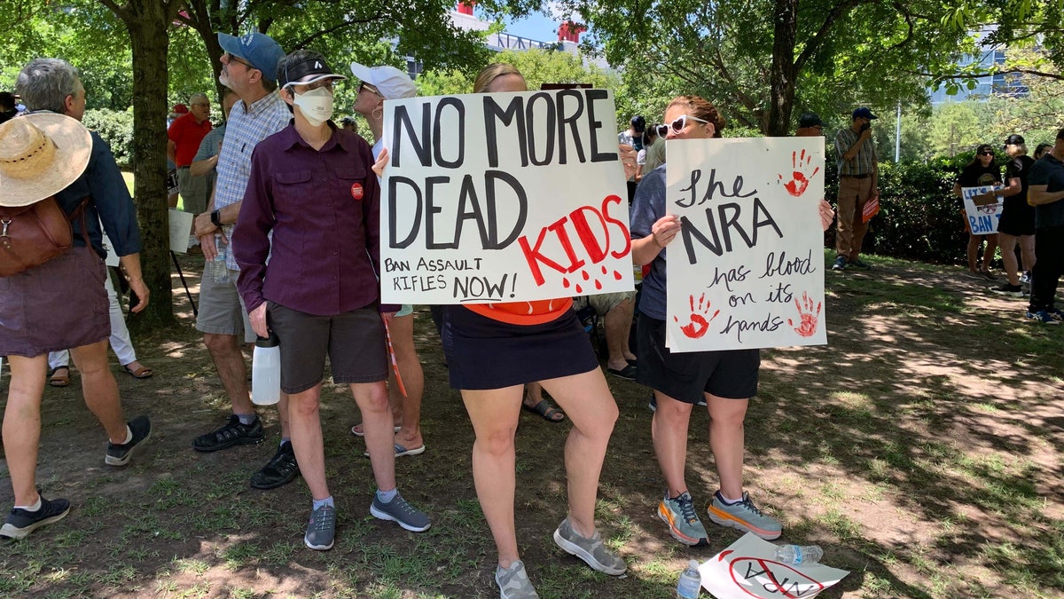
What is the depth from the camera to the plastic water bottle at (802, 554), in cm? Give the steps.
Edge pixels: (775, 554), (823, 555)
Physical span across the line of sight ≈ 18.8 cm
Span in pixels = sqrt((823 - 775)^2 + (555 - 554)^2) = 48 px
Focal length ≈ 790 px
Distance from the camera = focal length * physical span / span in pixels = 790 * 18.8 / 48 = 309.4 cm
